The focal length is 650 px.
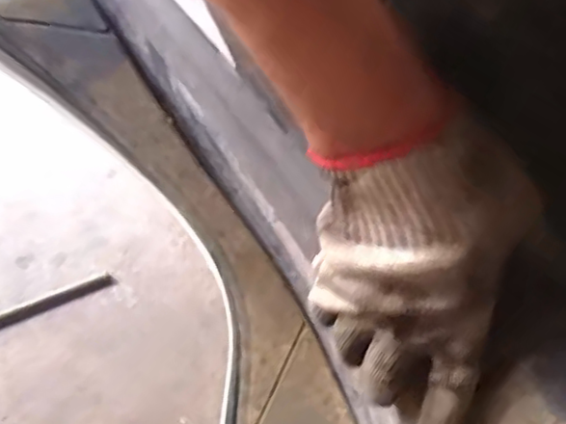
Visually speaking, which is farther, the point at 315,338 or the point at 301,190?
the point at 315,338

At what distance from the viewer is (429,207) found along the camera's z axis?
276mm

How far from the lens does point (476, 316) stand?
0.298 meters

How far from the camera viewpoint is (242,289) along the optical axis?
50.3 centimetres

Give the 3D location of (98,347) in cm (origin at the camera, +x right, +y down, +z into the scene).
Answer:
(-24.6, 18.2, 86.9)

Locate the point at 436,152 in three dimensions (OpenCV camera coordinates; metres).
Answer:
(0.064, -0.025, 0.270)

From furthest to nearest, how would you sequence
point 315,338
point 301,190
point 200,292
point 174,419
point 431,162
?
point 200,292 > point 174,419 > point 315,338 > point 301,190 > point 431,162

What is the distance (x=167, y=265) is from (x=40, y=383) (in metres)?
0.225

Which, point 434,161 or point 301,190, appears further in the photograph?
point 301,190

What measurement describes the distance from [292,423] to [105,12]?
0.346m

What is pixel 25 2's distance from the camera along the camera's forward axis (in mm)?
508

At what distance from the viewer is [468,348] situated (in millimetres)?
300

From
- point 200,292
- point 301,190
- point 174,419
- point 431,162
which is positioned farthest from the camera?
point 200,292

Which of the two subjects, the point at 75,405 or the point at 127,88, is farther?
the point at 75,405

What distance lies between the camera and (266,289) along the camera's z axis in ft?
1.644

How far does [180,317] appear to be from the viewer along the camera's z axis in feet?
2.872

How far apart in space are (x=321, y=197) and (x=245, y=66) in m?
0.084

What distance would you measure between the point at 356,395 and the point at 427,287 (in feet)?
0.715

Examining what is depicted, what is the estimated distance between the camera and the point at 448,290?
286 mm

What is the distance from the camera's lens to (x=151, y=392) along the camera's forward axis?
2.719 feet

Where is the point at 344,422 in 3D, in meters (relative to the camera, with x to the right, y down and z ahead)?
(0.047, 0.159, 0.482)

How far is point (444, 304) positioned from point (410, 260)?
2.5 cm

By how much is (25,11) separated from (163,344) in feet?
1.589
